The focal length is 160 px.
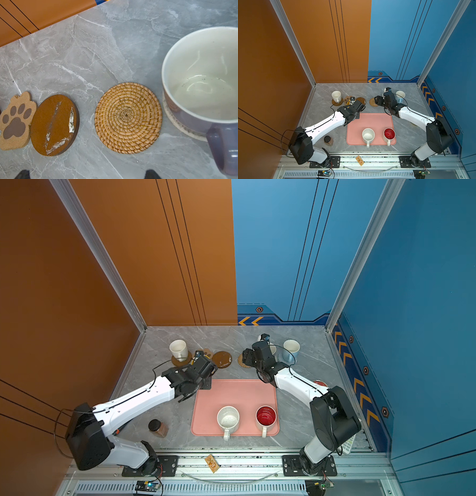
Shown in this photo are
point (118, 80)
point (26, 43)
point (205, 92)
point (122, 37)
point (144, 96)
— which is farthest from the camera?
point (26, 43)

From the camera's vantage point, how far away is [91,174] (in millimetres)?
244

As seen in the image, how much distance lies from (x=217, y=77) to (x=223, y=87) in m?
0.014

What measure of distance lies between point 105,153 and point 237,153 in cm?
16.1

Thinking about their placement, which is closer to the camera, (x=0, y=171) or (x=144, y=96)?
(x=144, y=96)

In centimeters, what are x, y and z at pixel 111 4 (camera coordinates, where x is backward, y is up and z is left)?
(-36.7, 18.3, 1.9)

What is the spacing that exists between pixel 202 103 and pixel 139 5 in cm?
22.0

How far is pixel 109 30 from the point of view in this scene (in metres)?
0.341

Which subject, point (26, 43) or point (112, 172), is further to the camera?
point (26, 43)

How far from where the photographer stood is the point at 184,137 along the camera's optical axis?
0.757 ft

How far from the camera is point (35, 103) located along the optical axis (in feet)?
1.059

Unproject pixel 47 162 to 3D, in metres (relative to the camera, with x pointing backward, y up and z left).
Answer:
(-0.271, -0.124, 0.132)

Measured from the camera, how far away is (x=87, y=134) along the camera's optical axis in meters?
0.269

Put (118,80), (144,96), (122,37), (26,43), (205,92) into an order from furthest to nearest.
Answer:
(26,43) → (122,37) → (118,80) → (144,96) → (205,92)

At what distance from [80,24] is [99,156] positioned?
288 mm

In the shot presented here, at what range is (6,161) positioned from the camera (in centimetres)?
29.9

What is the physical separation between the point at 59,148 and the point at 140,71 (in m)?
0.188

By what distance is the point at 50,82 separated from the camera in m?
0.339

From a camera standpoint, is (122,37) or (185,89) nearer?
(185,89)

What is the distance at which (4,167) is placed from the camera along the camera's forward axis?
0.962 ft

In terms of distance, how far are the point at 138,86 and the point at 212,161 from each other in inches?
5.06

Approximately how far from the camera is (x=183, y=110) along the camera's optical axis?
0.153 m

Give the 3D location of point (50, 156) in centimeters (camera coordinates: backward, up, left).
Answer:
(-26.3, -11.0, 12.1)
